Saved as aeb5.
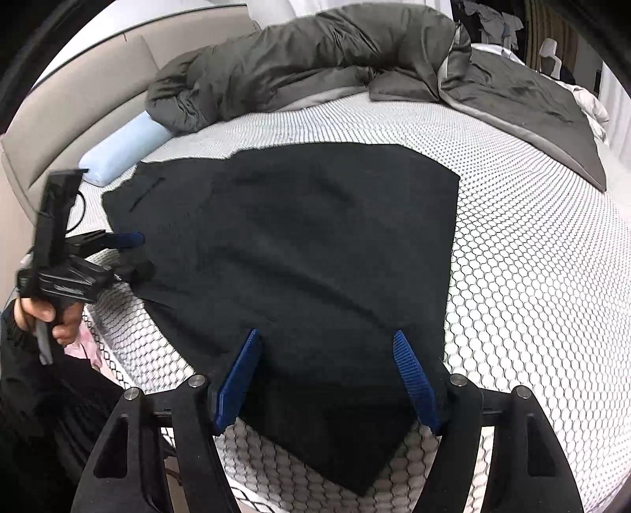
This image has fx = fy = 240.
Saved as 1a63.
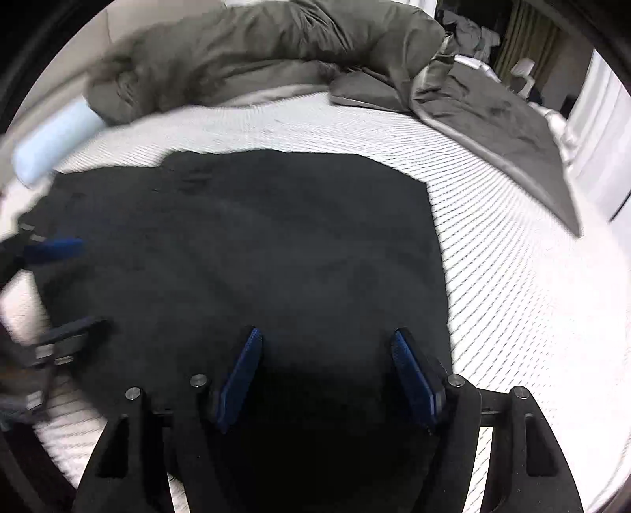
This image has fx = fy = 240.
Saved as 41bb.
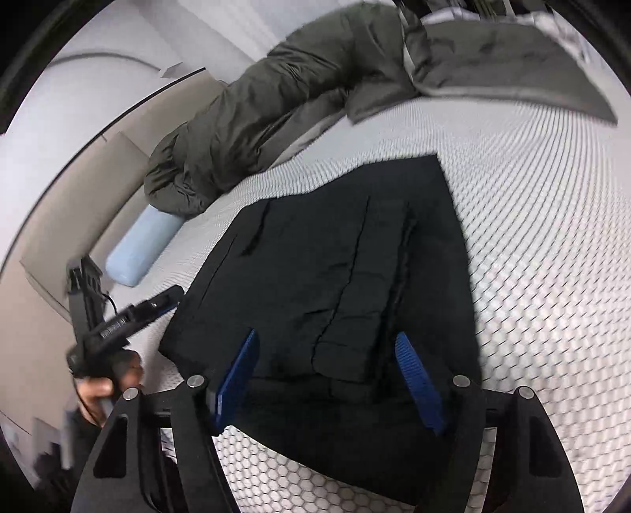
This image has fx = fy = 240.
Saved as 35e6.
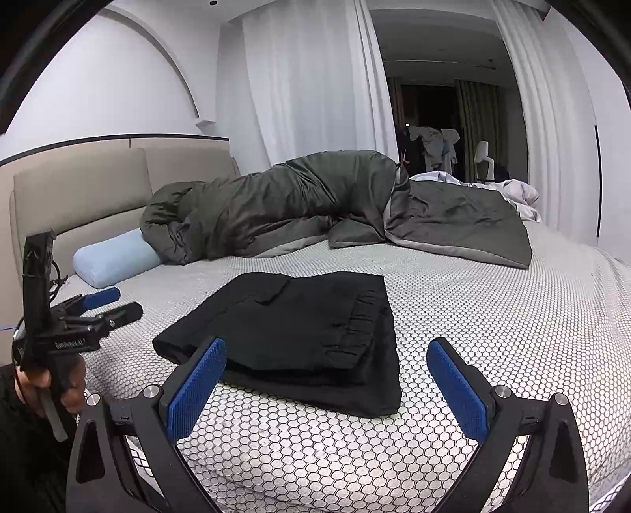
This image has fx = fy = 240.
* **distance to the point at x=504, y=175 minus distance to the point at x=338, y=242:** 1448 millimetres
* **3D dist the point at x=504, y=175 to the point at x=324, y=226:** 2767 millimetres
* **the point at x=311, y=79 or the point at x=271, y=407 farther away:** the point at x=311, y=79
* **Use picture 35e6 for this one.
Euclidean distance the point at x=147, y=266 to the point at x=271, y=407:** 873 millimetres
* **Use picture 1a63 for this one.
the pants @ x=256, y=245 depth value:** 155 millimetres
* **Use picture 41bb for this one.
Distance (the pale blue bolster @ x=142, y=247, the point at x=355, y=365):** 904 millimetres
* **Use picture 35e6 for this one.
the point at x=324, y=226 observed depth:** 903 millimetres
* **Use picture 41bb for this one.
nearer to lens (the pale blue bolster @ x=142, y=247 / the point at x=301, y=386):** the point at x=301, y=386
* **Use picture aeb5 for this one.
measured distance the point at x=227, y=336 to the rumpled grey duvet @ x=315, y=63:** 736 millimetres
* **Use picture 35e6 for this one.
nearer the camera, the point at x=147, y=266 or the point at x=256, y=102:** the point at x=147, y=266
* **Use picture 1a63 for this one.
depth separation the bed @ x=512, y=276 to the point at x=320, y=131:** 152 millimetres
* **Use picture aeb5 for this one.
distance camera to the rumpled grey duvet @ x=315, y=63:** 514 millimetres
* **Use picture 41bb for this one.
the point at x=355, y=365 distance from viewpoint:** 125 millimetres
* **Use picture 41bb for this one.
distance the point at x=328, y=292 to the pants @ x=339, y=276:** 14 millimetres
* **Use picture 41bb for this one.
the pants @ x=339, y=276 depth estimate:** 173 millimetres
